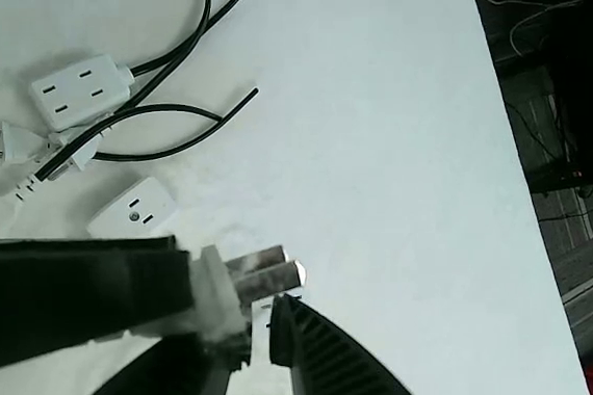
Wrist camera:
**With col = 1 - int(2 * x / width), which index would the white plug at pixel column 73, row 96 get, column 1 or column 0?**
column 1

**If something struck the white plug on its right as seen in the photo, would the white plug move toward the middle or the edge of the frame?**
the edge

